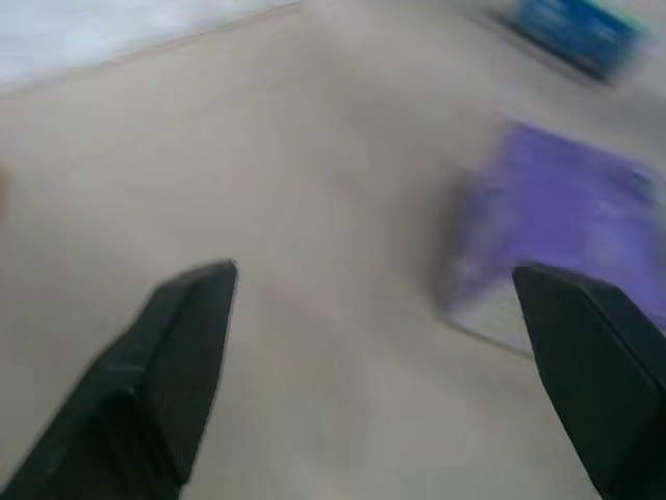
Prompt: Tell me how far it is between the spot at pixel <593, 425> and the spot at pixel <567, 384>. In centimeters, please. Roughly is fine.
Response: 1 cm

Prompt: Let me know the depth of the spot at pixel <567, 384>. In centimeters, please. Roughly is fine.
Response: 8 cm

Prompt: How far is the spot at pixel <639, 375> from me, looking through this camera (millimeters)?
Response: 59 mm

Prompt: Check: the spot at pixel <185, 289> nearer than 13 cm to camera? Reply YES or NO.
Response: YES

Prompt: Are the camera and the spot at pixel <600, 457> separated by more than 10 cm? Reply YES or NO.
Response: NO

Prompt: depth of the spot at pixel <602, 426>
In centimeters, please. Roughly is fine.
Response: 7 cm

